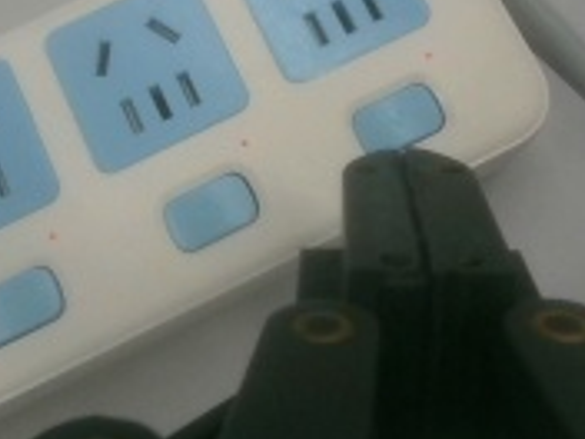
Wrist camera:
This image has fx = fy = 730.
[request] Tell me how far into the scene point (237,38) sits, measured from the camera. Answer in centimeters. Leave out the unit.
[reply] 15.0
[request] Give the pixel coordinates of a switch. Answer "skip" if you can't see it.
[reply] (397,118)
